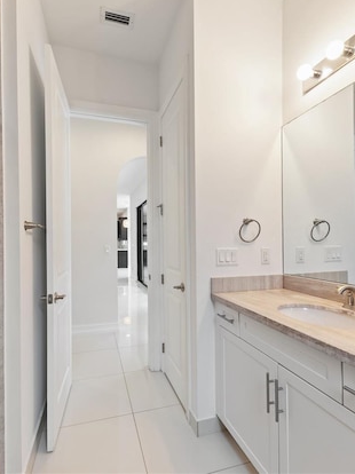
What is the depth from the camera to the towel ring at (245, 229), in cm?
174.8
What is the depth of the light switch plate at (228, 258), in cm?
169.9
